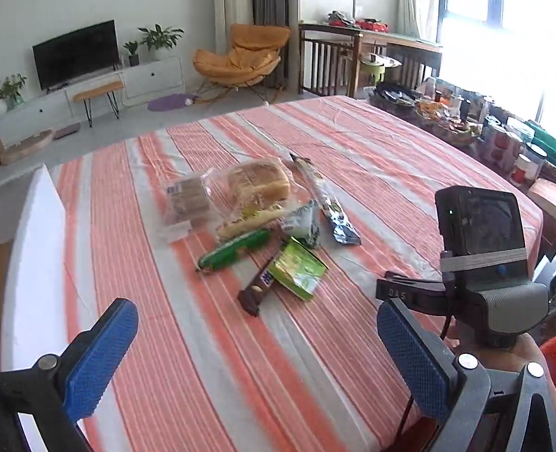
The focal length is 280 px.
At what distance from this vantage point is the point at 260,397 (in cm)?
21.3

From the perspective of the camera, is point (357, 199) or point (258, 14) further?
point (258, 14)

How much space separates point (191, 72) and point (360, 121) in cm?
255.0

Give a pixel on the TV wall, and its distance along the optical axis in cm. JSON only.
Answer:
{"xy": [76, 51], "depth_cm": 181.0}

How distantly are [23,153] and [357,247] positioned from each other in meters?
2.766

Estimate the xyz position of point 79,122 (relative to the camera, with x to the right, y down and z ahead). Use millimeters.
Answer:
(-1898, -996, 2107)

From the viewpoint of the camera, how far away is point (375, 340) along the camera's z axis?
257 millimetres

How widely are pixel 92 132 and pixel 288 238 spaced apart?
2.419 metres

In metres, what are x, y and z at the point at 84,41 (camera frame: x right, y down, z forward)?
(-1.806, -1.758, 1.795)

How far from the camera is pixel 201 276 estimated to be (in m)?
0.311

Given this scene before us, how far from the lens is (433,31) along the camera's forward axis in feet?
7.734

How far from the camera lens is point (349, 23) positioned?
6.589 ft

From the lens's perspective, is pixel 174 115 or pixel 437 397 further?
pixel 174 115

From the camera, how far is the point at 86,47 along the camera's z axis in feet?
6.059

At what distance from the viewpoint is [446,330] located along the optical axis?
0.179 m

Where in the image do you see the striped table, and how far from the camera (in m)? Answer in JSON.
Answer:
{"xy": [367, 159], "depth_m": 0.529}

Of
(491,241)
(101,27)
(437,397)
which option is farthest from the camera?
(101,27)

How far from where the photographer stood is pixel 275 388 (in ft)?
0.723

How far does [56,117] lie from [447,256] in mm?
3019
